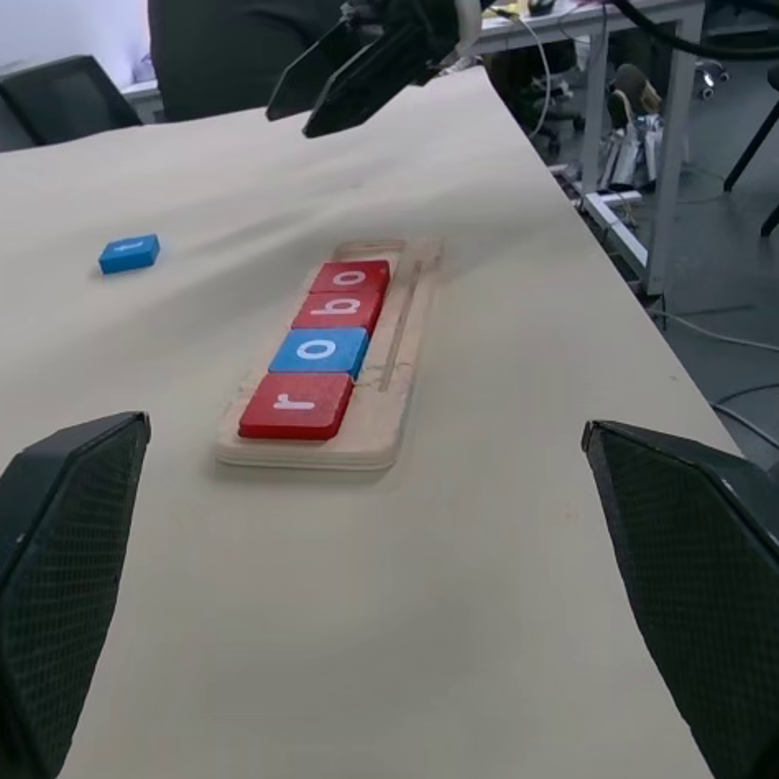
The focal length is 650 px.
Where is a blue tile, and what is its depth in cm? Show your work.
Location: (311, 349)
Opposite edges: (281, 348), (365, 353)
Size in pixels = √((365 - 281)² + (353 - 348)²) = 84 px
Physical size ≈ 3.1 cm
Depth = focal length × physical size / size in pixels = 650 × 3.1 / 84 = 24.0 cm
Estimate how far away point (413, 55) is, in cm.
28.6
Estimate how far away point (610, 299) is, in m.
0.249
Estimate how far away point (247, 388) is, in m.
0.218
